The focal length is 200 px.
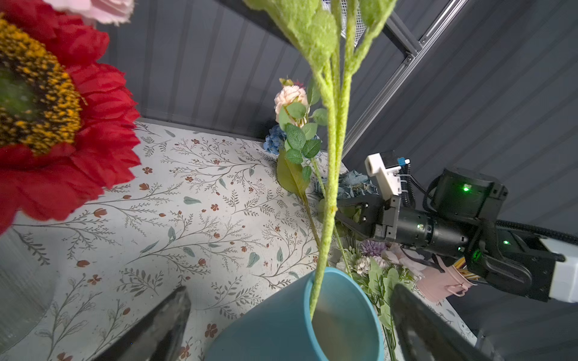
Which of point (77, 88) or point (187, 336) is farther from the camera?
point (187, 336)

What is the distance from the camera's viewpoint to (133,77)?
1.444 feet

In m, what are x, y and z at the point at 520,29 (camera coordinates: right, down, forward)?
(0.619, -0.378, 0.541)

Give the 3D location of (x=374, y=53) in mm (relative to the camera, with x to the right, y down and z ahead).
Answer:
(280, -392, 665)

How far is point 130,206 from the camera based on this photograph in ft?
1.09

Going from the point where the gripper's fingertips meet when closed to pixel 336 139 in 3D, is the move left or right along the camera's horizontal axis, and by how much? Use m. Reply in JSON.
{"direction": "right", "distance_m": 0.025}

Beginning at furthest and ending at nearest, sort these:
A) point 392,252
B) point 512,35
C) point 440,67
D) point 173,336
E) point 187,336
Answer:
1. point 440,67
2. point 512,35
3. point 392,252
4. point 187,336
5. point 173,336

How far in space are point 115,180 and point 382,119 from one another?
0.90 metres

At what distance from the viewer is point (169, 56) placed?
1.447 ft

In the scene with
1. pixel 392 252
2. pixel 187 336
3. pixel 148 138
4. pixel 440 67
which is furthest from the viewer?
pixel 440 67

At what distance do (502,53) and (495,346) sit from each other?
2.492 ft

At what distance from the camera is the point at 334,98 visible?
9.8 cm

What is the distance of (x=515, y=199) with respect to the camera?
1.775ft

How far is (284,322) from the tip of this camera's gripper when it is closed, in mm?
65

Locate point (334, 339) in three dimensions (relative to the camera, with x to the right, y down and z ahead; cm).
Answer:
(4.1, 13.6, 18.5)

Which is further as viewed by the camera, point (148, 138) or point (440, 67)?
point (440, 67)

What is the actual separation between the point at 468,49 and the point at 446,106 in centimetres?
15.9

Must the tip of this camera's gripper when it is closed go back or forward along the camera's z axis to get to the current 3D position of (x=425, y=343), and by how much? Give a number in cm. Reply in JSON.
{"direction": "back", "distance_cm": 2.4}

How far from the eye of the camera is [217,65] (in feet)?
1.62

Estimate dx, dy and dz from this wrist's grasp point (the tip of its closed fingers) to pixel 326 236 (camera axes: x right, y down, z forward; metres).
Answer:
(0.025, -0.018, 0.035)

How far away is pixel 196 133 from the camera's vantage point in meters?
0.54

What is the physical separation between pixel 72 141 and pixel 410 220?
36.2 centimetres

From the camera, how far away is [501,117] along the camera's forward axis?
56.4 centimetres

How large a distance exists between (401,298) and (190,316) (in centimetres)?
29.6

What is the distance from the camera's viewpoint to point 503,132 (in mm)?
560

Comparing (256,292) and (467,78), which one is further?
(467,78)

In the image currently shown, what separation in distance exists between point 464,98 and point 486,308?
577 millimetres
